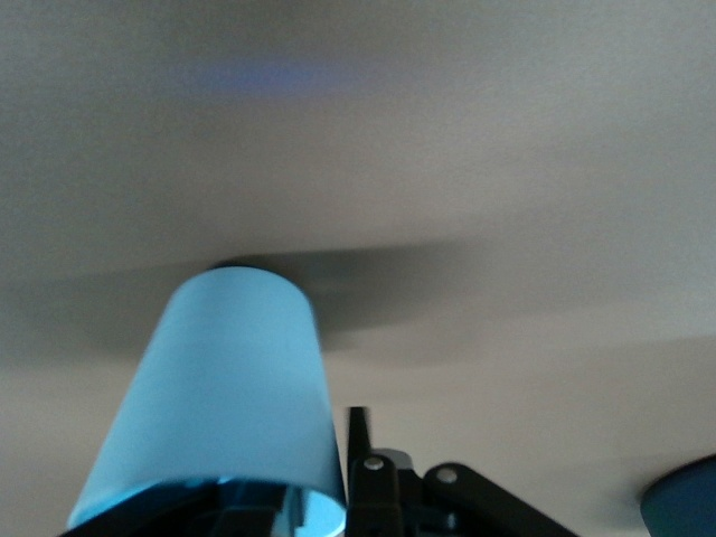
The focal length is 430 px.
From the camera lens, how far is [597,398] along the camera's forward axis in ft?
0.776

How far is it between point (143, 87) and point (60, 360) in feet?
0.483

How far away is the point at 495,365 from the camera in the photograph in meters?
0.212

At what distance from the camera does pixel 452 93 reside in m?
0.121

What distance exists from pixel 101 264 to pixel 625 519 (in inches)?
17.94

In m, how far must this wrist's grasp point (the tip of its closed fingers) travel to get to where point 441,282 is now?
0.070

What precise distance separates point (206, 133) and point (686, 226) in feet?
0.550

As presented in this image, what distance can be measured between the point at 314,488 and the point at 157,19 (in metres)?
0.123

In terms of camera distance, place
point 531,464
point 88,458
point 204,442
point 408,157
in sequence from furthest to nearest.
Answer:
point 531,464
point 88,458
point 408,157
point 204,442

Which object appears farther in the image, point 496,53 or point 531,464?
point 531,464

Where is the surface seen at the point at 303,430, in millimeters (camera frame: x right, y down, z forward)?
(-15, 43, 115)

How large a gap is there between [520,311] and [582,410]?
0.341 feet

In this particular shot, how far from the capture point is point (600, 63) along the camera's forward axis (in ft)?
0.380

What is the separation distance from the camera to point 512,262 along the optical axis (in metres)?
0.165

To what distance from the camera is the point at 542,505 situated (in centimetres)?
35.0

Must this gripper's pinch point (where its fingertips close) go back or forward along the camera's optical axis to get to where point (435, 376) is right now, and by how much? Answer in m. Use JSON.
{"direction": "forward", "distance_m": 0.053}

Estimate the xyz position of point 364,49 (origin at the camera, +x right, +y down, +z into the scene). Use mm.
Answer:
(1, -58, 112)

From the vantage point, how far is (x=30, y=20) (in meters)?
0.106

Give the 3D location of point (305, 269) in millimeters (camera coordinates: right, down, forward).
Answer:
(-21, 0, 165)

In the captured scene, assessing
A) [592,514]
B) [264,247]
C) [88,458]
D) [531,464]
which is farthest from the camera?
[592,514]

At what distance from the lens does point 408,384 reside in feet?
0.725

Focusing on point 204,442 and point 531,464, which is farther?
point 531,464

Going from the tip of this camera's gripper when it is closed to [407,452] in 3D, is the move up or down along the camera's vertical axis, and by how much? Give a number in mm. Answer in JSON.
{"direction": "down", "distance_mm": 57}

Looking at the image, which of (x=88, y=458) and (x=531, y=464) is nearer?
(x=88, y=458)

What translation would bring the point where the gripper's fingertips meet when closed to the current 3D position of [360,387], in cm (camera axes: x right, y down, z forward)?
(1.1, 0.0, 5.8)

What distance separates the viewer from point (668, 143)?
0.436ft
